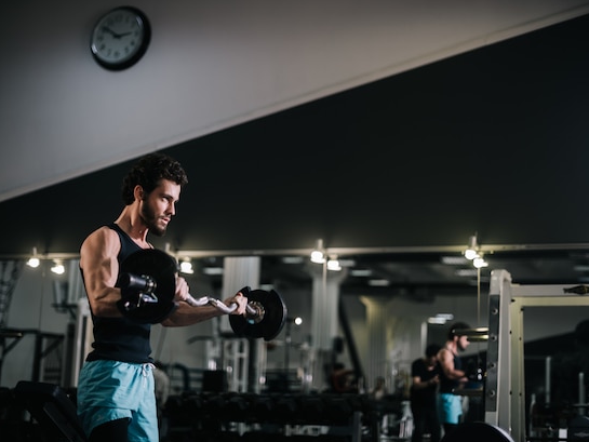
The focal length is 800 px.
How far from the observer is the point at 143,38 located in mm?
5819

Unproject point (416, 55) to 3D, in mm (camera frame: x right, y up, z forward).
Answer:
(791, 1070, 5182)

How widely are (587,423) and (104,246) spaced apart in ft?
10.8

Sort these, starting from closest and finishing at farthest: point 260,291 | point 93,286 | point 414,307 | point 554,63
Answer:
point 93,286 → point 260,291 → point 554,63 → point 414,307

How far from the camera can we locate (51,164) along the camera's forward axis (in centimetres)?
585

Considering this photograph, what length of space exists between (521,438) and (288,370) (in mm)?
3813

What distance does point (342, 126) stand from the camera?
5.86 meters

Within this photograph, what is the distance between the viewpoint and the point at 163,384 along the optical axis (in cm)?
775

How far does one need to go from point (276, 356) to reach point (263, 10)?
3699mm

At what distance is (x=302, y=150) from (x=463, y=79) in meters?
1.28

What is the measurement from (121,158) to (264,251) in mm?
1412

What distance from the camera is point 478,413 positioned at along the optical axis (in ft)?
22.3

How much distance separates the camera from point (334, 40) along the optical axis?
212 inches

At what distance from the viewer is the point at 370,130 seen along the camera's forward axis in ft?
19.1

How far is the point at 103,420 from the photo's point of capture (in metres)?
2.15

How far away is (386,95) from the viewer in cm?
571

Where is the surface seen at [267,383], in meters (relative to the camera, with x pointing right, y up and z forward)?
(-0.26, -1.58, 7.77)

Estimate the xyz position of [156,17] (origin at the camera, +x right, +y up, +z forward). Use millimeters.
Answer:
(-1016, 1492, 5874)

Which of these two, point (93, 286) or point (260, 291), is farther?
point (260, 291)

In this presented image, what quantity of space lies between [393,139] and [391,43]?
79cm

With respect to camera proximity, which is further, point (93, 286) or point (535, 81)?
point (535, 81)

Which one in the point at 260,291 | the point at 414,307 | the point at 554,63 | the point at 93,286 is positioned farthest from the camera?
the point at 414,307
